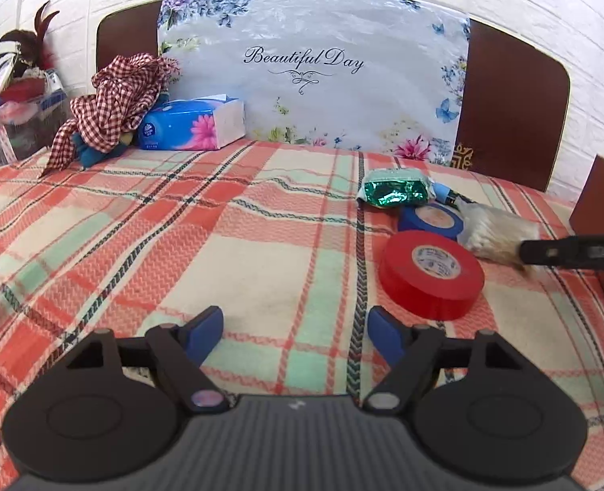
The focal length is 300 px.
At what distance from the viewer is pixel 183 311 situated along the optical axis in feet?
0.51

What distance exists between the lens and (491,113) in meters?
0.36

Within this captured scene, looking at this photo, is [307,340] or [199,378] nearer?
[199,378]

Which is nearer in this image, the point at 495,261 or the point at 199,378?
the point at 199,378

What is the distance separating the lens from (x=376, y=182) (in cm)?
24.7

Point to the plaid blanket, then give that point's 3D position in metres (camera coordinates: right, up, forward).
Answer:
(183,240), at (-0.088, 0.003, 0.210)

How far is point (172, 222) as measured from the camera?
229mm

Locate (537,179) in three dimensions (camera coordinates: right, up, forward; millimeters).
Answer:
(420, 114, 398)

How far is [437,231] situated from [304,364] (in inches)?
5.94

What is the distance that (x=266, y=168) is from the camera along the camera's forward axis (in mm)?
327

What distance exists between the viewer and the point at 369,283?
0.19 metres

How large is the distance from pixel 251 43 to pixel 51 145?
1.532 feet

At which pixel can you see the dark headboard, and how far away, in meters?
[511, 104], 0.347 meters

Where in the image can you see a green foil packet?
(395, 192)

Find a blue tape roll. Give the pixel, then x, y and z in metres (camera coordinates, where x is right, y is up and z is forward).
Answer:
[431,220], at (0.109, 0.021, 0.234)

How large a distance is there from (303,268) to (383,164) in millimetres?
238

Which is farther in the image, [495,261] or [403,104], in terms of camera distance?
[403,104]

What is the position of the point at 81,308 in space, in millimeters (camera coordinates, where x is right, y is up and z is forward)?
(-136, -39, 144)

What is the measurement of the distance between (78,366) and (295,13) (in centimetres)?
46.4

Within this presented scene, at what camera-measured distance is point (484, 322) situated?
0.16 meters

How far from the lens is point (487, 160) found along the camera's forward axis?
40.7cm

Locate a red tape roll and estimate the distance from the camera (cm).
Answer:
(431, 280), 17.0 cm

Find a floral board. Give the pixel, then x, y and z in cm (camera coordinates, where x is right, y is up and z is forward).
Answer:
[311, 76], at (1.5, 24.7, 38.7)
